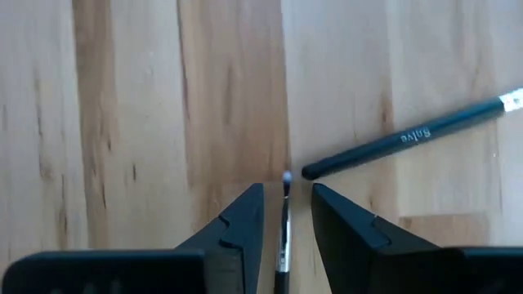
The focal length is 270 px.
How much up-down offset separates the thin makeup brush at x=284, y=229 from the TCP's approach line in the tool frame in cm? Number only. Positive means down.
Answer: +1.2
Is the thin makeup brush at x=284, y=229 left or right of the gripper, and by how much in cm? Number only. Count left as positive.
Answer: +0.3
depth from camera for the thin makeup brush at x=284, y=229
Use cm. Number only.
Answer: 10.7
